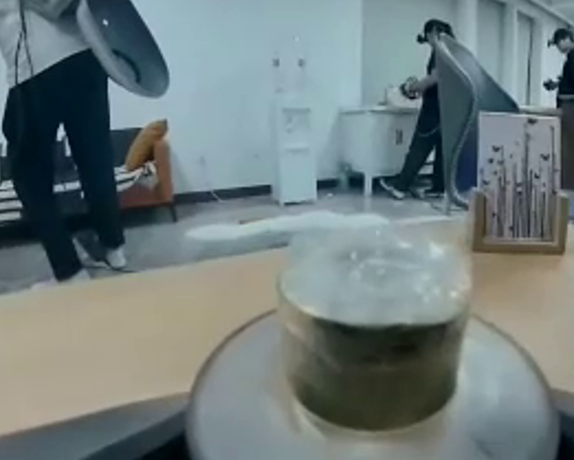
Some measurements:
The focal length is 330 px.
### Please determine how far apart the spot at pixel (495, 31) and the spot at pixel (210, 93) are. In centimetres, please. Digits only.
414

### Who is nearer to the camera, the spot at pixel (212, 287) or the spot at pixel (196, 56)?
spot at pixel (212, 287)

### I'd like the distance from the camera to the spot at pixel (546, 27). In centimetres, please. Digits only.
392

